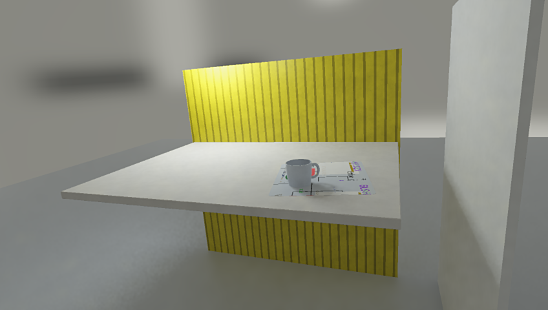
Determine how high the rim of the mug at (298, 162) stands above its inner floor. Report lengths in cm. 7.0 centimeters
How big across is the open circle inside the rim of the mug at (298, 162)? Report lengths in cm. 8.3 centimeters
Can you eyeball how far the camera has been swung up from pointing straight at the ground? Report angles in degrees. 76 degrees
